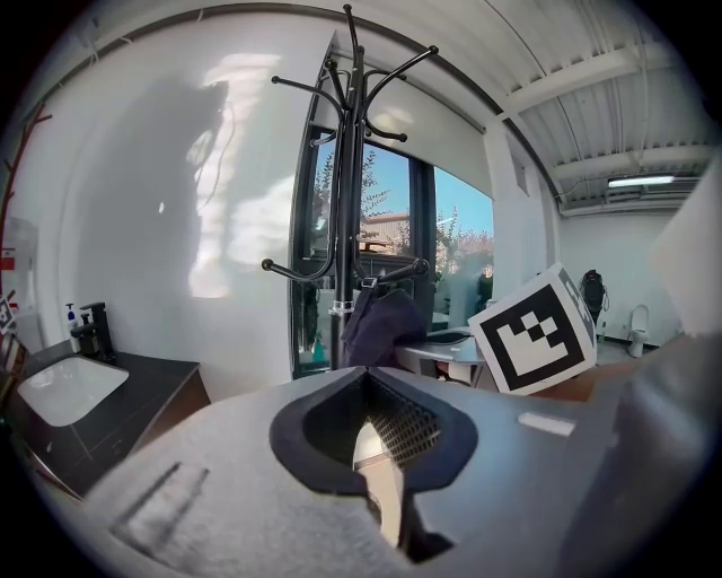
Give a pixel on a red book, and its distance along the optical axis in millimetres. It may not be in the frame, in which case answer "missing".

missing

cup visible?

No

Find a stand. Give the pixel, then the depth in millimetres. It may not be in the frame, in which case answer "missing".

(x=348, y=171), 262 mm

